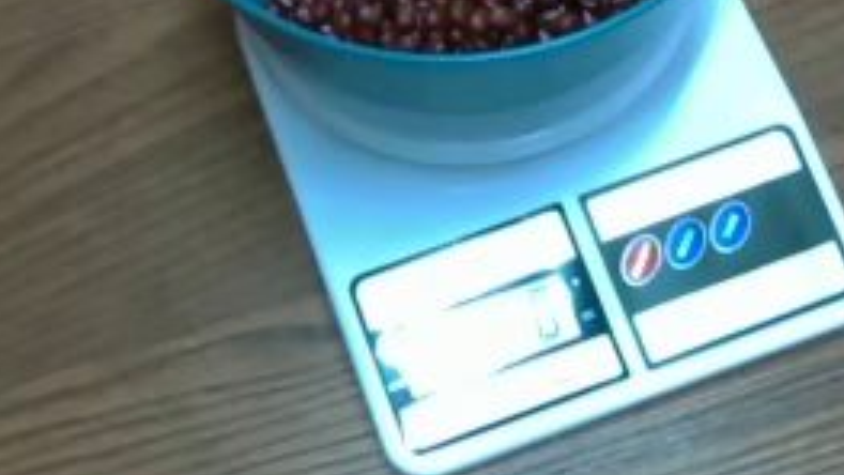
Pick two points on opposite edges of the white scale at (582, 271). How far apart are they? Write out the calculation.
Actual size ≈ 15.1 cm
Edges: (320, 259), (786, 87)
Size in the image = √((786 − 320)² + (259 − 87)²) = 497 px
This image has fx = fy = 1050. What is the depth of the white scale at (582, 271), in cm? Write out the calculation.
Depth = focal length × actual size ÷ size in the image = 1050 × 15.1 ÷ 497 = 31.9 cm
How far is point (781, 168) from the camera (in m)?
0.313
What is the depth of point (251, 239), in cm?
33.9
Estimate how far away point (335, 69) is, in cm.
26.2
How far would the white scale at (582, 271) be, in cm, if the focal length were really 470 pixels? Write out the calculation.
Depth = focal length × actual size ÷ size in the image = 470 × 15.1 ÷ 497 = 14.3 cm
